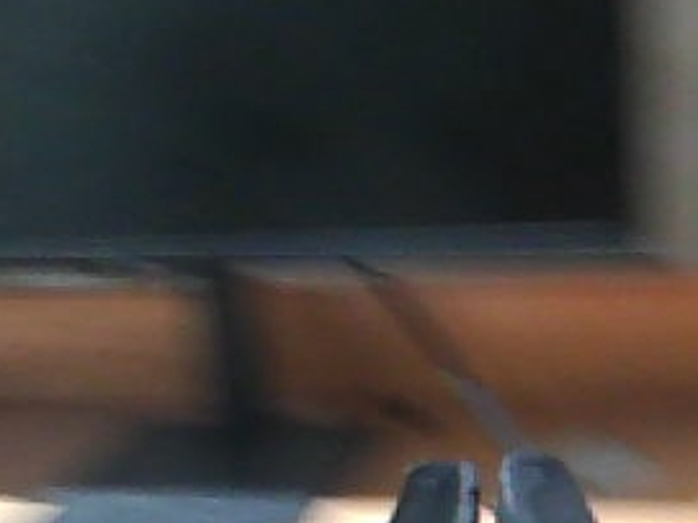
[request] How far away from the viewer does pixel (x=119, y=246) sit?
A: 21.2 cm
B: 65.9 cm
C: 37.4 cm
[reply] B
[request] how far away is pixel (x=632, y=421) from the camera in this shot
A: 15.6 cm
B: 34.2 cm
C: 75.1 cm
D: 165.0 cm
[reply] C
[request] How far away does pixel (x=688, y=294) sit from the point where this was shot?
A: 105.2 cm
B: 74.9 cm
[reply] B
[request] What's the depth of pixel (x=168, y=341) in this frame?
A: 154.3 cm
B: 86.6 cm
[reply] B
